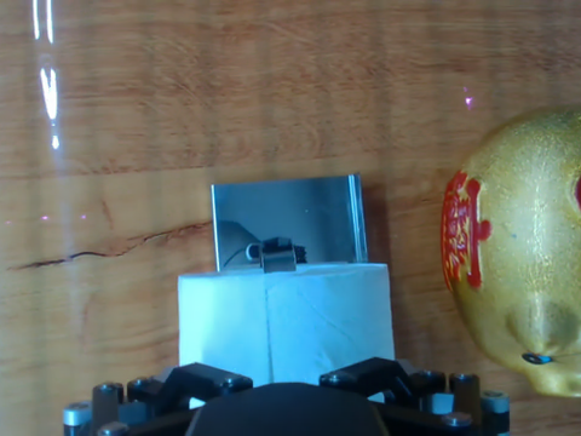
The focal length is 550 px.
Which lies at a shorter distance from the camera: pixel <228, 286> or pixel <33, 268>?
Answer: pixel <228, 286>
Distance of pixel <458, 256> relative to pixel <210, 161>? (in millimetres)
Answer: ~173mm
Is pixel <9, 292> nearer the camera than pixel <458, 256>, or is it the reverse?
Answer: pixel <458, 256>
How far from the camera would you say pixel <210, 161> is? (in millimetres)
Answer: ~372mm
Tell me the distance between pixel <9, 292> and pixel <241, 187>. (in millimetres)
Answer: ~167mm
